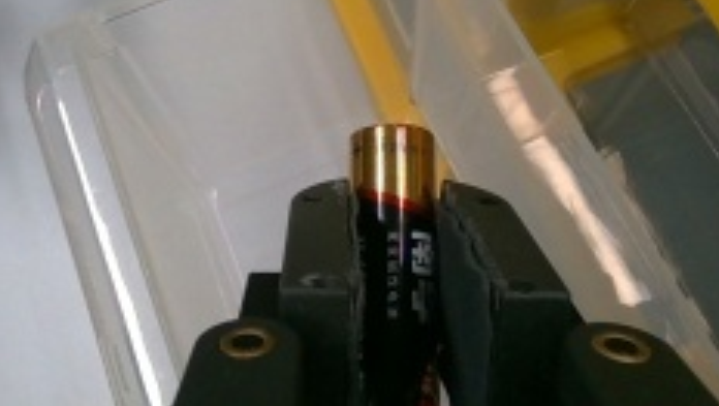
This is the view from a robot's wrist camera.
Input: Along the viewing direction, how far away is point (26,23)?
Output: 34.2 cm
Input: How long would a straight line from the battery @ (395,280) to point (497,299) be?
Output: 2.5 cm
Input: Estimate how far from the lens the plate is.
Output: Not visible
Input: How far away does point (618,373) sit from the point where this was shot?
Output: 6.6 cm
